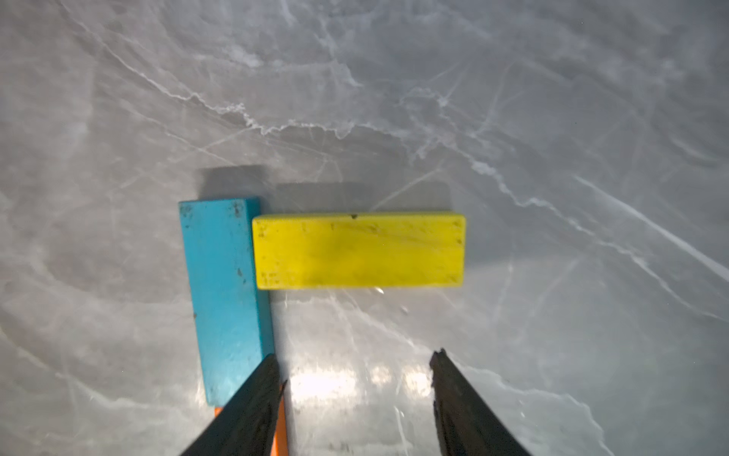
From the fingertips, the distance to the yellow block at (315, 250) comes to 1.8 inches.
Ignoring sideways offset, the blue block at (231, 307) is ahead of the fingertips along the approach axis by 0.9 inches.
The end effector points straight at the blue block at (231, 307) after shifting 2.2 inches left and 0.2 inches up.
